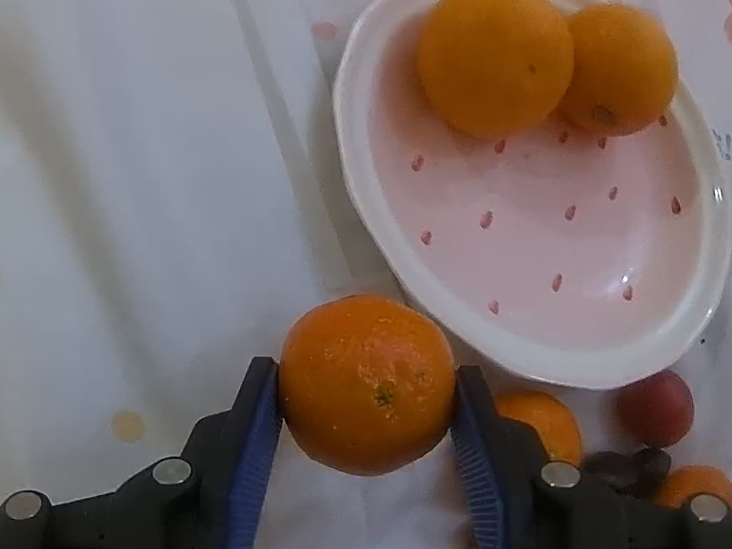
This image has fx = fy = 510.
- How far does the camera sit from the orange? (Unit: centimetres)
= 10.3
- teleop here, will the orange fit between the pads at 9 cm open?
= yep
- Q: distance between the orange at (x=368, y=385) and the plate at (x=684, y=336)? (Unit: centimetres)
= 15.6
- Say the depth of the plate. (Unit: centimetres)
= 18.3
